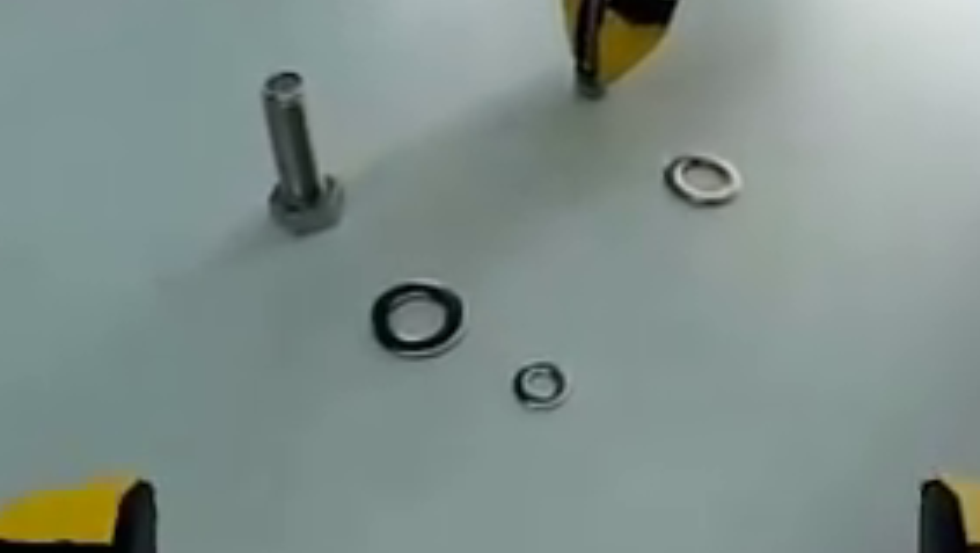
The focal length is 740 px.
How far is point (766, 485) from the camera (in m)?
0.216
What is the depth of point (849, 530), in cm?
20.0
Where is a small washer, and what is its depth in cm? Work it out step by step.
Position in the image: (418, 293)
Endpoints: (373, 318), (463, 318)
Apparent size = 463 - 373 = 90 px
Actual size ≈ 3.4 cm
Depth = focal length · actual size / apparent size = 740 · 3.4 / 90 = 28.0 cm
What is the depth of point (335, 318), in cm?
26.8
